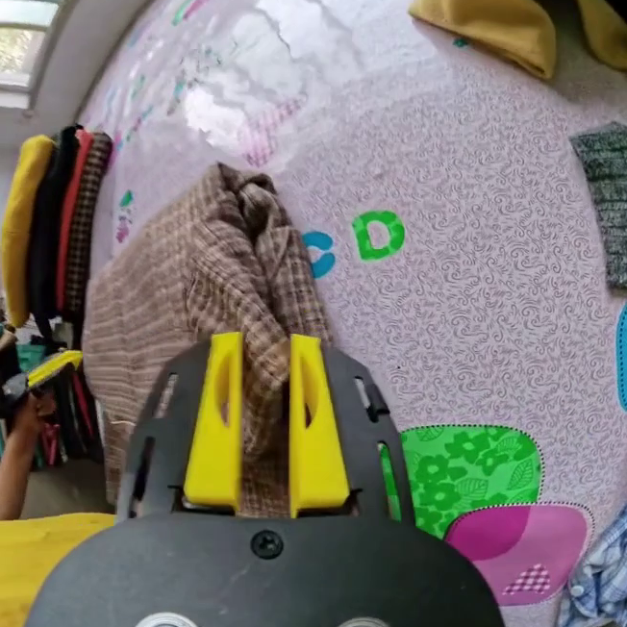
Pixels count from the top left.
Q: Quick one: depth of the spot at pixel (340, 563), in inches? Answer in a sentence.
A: The depth of the spot at pixel (340, 563) is 1.5 in.
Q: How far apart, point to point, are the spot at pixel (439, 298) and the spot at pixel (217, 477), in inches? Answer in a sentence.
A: The straight-line distance between the spot at pixel (439, 298) and the spot at pixel (217, 477) is 7.1 in.
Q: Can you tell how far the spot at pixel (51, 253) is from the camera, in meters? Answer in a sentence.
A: The camera sees the spot at pixel (51, 253) at a depth of 0.515 m.
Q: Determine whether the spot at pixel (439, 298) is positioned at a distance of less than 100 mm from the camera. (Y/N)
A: N.
